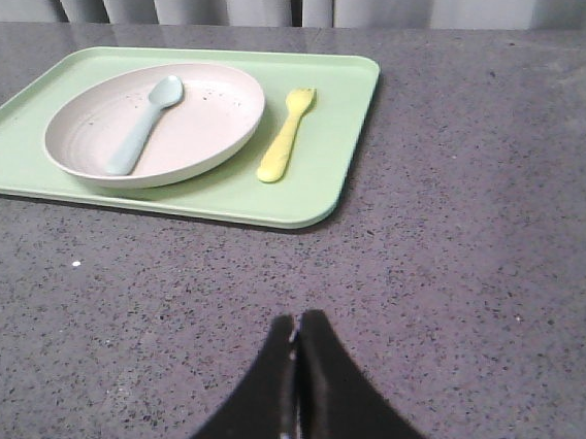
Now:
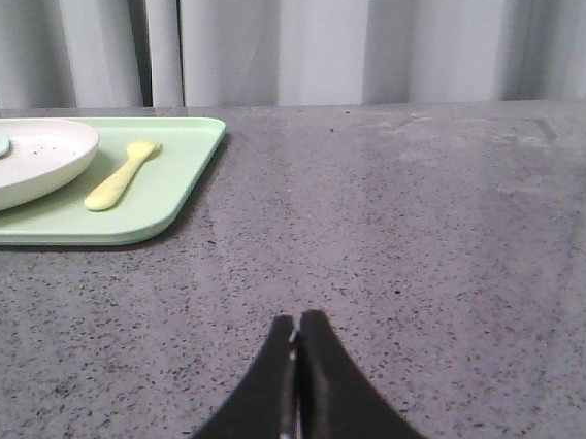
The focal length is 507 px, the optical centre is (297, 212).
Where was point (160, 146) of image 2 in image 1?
[316, 94]
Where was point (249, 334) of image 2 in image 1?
[408, 351]
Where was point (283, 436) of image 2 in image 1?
on the gripper
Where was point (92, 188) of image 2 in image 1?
[260, 151]
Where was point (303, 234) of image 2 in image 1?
[458, 232]
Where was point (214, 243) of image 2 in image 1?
[372, 234]
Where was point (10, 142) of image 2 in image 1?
[183, 86]
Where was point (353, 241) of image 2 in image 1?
[508, 248]
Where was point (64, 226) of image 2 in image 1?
[242, 198]
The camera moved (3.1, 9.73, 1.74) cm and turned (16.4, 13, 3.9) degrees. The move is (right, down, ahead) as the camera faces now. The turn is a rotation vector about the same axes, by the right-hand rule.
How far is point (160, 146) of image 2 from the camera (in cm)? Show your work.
Same point in image 1: (316, 94)
Lens distortion: small
Without the rotation = (316, 94) rotated by (-16.4, -13, -3.9) degrees = (197, 244)
Disparity in y = 244 − 146 = 98 px
Pixels from centre = 244 − 212 = 32 px
Depth = (focal length × move down − pixels from centre × move ahead) ÷ disparity = (507 × 9.73 − 32 × 1.74) ÷ 98 = (4933.11 − 55.68) ÷ 98 = 4877.43 ÷ 98 = 49.8 cm
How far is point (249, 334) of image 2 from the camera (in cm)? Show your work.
Same point in image 1: (408, 351)
Lens distortion: small
Without the rotation = (408, 351) rotated by (-16.4, -13, -3.9) degrees = (312, 514)
Disparity in y = 514 − 334 = 180 px
Pixels from centre = 514 − 212 = 302 px
Depth = (focal length × move down − pixels from centre × move ahead) ÷ disparity = (507 × 9.73 − 302 × 1.74) ÷ 180 = (4933.11 − 525.48) ÷ 180 = 4407.63 ÷ 180 = 24.5 cm
